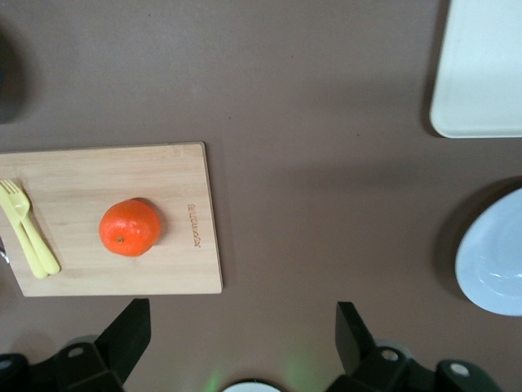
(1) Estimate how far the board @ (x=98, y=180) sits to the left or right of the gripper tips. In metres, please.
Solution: That's 0.218 m to the left.
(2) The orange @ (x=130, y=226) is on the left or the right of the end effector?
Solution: The orange @ (x=130, y=226)? left.
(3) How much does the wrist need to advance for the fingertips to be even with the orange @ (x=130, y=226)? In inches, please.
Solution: Still 9.3 in.
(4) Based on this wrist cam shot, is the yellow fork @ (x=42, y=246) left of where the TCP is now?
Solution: yes
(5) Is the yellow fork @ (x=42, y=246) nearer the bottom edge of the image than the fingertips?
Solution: No.
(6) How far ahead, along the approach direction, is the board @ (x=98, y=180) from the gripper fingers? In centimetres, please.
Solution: 27.5 cm.
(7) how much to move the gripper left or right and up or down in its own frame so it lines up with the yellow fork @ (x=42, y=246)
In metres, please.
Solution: The gripper should go 0.322 m to the left and 0.034 m down.
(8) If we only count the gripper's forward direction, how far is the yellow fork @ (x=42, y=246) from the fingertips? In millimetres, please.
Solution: Still 302 mm.
